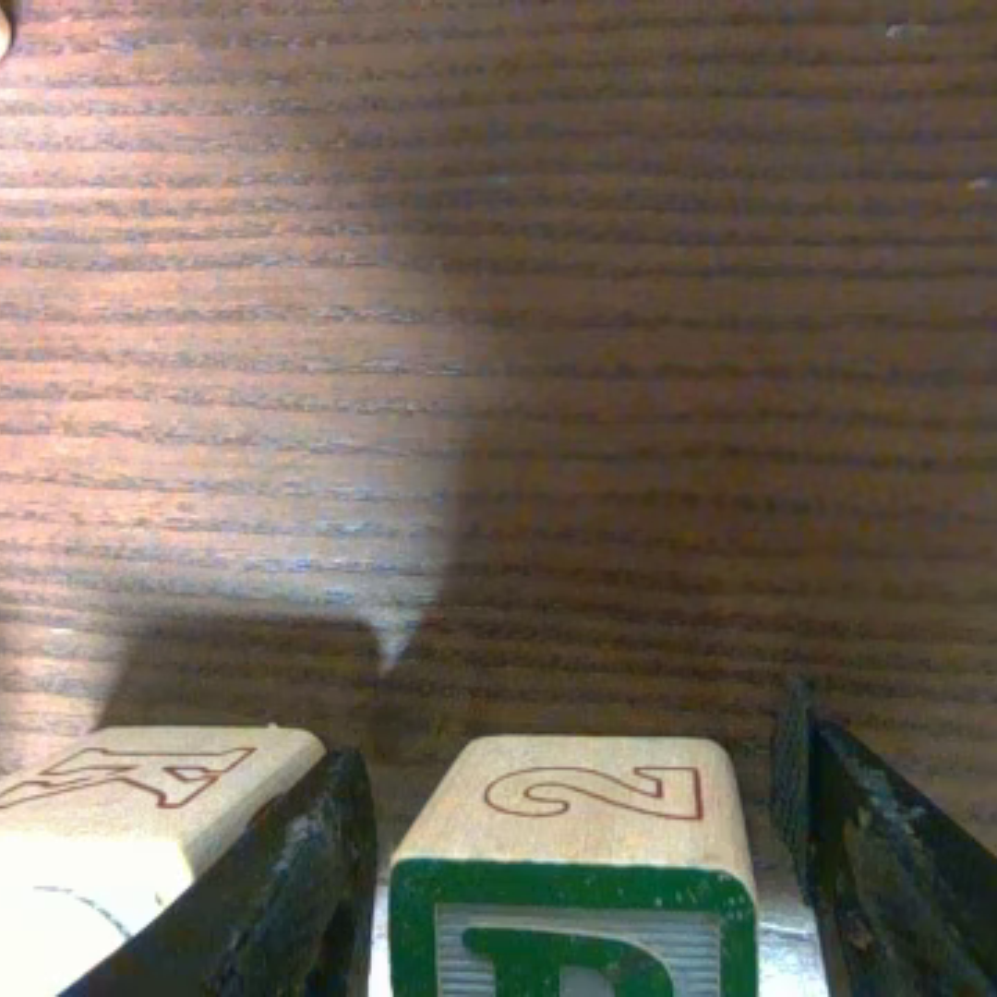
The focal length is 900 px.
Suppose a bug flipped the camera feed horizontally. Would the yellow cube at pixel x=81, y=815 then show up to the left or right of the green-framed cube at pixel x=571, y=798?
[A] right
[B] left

A

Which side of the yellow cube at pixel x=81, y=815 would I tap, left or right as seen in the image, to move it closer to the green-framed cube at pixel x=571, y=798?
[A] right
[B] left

B

